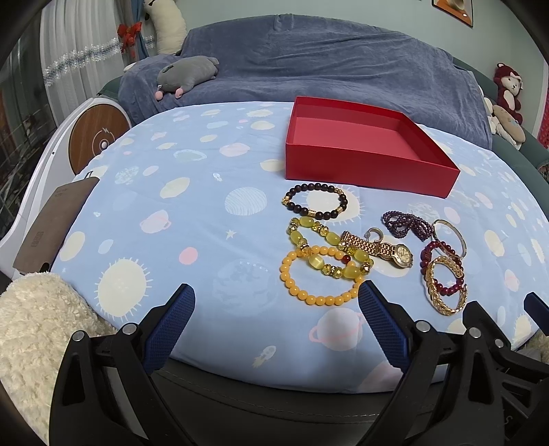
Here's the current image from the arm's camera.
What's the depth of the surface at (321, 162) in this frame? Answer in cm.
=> 22.9 cm
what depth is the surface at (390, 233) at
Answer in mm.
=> 193 mm
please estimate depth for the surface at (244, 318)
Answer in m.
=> 0.141 m
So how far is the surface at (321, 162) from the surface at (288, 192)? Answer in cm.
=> 5.2 cm
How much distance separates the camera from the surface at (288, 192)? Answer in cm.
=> 23.1 cm
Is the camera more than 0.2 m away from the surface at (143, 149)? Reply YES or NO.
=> YES
